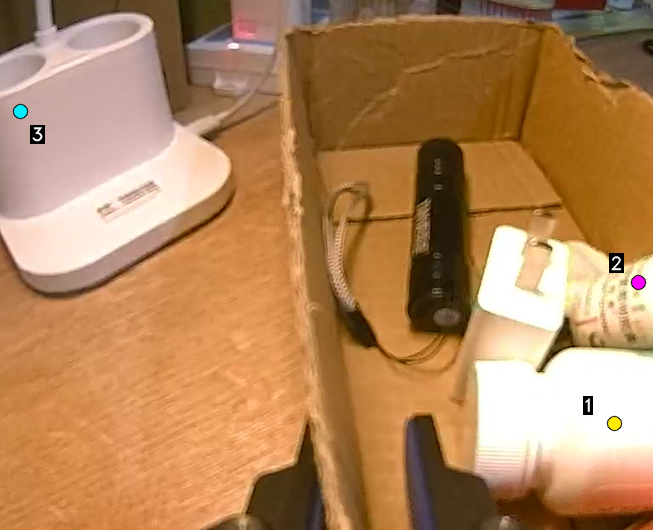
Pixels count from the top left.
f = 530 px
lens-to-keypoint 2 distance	119 mm
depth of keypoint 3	171 mm
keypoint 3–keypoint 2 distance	216 mm
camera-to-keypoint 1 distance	96 mm
